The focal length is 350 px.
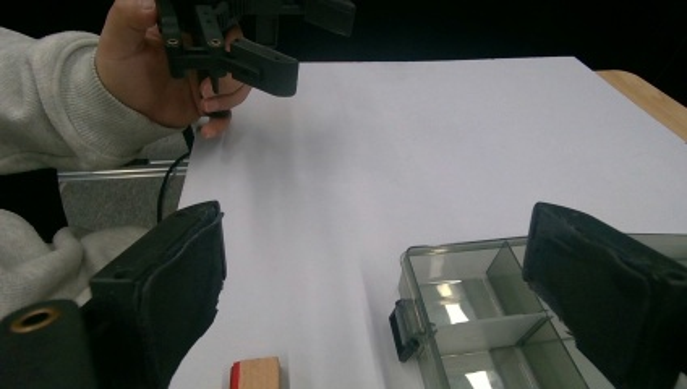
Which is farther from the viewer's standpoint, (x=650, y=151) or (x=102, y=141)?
(x=650, y=151)

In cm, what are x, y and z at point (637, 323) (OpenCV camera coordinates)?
(5.3, 2.3, 6.3)

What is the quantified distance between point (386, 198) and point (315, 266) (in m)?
0.086

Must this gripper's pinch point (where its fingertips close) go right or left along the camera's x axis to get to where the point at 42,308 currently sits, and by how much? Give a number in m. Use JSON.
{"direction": "left", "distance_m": 0.056}

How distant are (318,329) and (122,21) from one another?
237mm

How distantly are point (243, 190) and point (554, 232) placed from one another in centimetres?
24.8

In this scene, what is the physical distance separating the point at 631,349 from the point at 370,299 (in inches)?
6.77

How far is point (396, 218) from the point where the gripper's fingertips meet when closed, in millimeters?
168

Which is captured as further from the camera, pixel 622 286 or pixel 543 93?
pixel 543 93

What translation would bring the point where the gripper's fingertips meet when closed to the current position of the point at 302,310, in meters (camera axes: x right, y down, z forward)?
(-0.034, 0.064, 0.109)

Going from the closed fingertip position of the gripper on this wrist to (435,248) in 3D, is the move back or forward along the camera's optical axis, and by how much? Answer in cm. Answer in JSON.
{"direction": "forward", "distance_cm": 9.5}

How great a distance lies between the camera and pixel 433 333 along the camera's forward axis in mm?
172

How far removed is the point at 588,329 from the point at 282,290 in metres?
0.184

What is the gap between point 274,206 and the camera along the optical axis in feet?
0.922

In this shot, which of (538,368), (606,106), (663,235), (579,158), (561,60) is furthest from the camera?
(561,60)

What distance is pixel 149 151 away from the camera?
132.8 cm

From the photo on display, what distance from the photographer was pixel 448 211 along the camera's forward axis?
28.4 centimetres

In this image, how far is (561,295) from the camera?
3.22 inches

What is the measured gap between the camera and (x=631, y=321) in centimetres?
6.4

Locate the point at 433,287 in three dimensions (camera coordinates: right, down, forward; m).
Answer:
(0.061, 0.061, 0.233)

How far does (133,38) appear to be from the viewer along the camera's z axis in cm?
24.3

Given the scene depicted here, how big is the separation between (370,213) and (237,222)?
0.337 ft

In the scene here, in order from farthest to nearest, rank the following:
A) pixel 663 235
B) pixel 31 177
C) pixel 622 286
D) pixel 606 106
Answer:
pixel 606 106
pixel 31 177
pixel 663 235
pixel 622 286

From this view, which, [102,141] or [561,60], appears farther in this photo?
[561,60]

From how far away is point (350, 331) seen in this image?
0.697 ft

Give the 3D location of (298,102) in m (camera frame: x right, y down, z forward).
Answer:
(-0.047, -0.101, 0.384)

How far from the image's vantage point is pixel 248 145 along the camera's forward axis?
1.089 ft
